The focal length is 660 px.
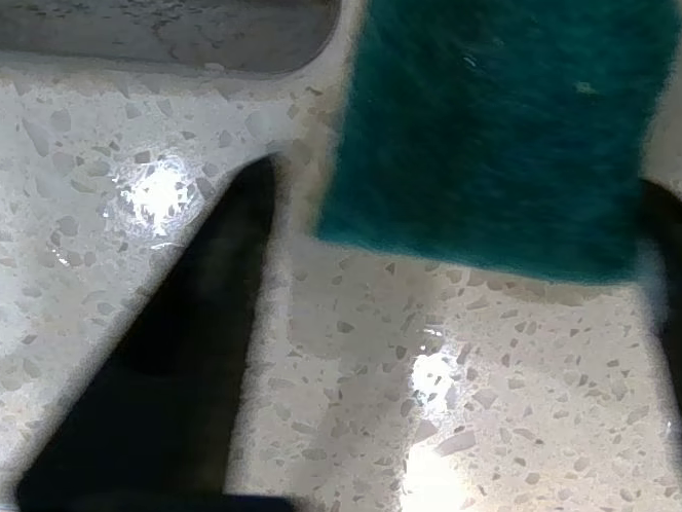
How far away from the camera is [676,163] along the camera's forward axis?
0.124 metres

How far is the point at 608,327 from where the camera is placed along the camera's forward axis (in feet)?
0.453

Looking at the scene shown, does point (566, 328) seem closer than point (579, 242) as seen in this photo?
No

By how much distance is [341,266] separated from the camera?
0.450 feet

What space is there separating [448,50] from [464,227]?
0.097 ft

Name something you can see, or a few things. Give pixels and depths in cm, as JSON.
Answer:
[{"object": "sponge", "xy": [500, 61], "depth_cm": 10.1}]

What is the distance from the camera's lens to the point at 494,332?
0.140 meters

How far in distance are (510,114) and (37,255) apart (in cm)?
9.9

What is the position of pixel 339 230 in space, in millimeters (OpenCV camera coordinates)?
(0, -5, 118)

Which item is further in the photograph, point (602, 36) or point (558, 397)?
point (558, 397)

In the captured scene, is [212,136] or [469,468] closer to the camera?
[212,136]

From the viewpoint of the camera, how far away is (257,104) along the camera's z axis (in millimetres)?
127

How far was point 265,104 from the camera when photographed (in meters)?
0.127

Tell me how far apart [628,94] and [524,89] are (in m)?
0.017

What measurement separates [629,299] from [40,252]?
0.122 m

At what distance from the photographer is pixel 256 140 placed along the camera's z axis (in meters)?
0.129

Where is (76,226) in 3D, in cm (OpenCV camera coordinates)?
(-5.3, -0.6, 13.8)

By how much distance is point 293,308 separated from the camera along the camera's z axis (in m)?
0.142
